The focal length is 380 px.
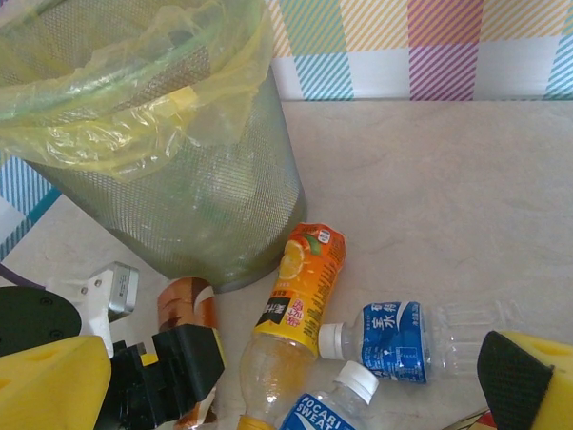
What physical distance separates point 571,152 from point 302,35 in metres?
0.38

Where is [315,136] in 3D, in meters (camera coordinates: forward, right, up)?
(0.567, 0.044, 0.119)

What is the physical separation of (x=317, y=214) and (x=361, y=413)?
0.757ft

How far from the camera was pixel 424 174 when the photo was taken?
46.4 cm

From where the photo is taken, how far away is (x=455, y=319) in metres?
0.34

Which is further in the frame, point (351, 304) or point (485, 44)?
point (485, 44)

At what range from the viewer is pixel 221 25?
8.96 inches

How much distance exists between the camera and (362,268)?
406 millimetres

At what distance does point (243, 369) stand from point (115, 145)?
8.28 inches

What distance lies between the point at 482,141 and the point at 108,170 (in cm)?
43.5

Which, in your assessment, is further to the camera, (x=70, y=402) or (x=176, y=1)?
(x=176, y=1)

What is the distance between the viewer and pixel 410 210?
1.430ft

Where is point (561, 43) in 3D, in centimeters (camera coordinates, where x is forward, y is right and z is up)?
(44.7, 33.3, 20.8)

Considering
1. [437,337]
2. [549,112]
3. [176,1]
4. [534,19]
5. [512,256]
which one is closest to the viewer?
[437,337]

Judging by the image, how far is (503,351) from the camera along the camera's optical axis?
0.08 meters

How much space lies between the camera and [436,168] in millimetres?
465

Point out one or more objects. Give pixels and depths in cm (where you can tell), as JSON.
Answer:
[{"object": "Pocari Sweat bottle", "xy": [329, 416], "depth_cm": 26.7}, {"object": "orange-labelled bottle", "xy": [302, 288], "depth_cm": 34.3}, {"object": "blue-labelled clear bottle", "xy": [397, 339]}]

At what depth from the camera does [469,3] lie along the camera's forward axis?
445 millimetres
